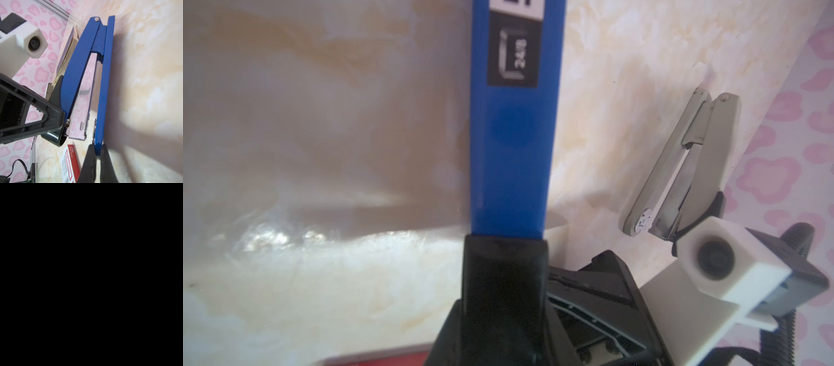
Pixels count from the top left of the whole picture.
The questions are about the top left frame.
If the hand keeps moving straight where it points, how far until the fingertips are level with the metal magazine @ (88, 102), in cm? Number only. 2.9
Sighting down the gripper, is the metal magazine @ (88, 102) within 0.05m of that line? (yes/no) yes
